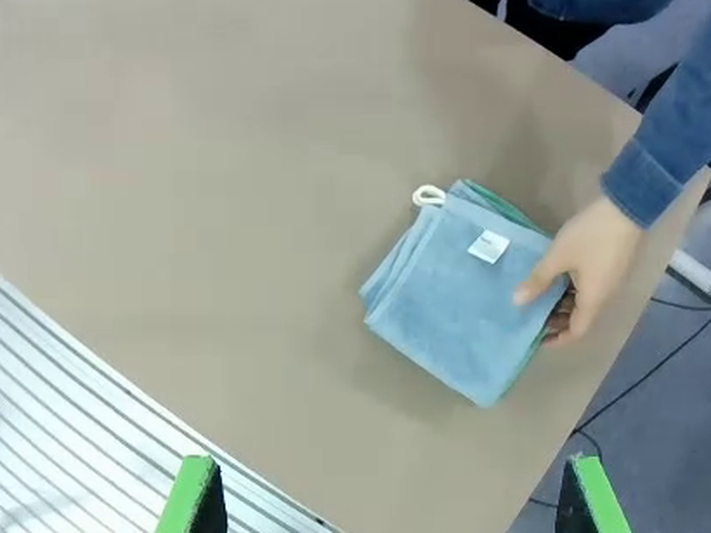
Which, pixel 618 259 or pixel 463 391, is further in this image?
pixel 463 391

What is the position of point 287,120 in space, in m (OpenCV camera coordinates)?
(-0.079, -0.167, 0.706)

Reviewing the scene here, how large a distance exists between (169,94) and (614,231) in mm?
521

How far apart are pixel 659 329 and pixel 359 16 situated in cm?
126.1

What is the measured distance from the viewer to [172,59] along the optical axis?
720 mm

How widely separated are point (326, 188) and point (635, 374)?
121.0 cm

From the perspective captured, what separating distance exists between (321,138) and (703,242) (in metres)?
1.355

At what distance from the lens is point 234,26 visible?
0.726 metres

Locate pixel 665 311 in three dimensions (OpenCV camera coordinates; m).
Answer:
(0.842, 0.118, 1.568)

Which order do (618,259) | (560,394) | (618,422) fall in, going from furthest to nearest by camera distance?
1. (618,422)
2. (560,394)
3. (618,259)

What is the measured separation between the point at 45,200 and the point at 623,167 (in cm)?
63.6

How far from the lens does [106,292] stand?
26.68 inches

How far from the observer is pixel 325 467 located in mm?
648

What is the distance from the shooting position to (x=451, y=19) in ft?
2.383

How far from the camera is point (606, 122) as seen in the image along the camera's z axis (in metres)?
0.708

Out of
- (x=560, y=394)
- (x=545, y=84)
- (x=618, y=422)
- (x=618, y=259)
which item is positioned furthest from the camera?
(x=618, y=422)

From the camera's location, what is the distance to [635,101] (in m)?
1.651

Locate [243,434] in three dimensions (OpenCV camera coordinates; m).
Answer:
(-0.122, 0.180, 0.653)

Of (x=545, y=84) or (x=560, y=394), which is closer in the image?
(x=560, y=394)

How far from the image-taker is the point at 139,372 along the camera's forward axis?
663 mm

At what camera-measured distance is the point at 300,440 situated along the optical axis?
2.140 ft

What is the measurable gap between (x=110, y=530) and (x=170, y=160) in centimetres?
50.1

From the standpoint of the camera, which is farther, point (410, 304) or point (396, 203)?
point (396, 203)
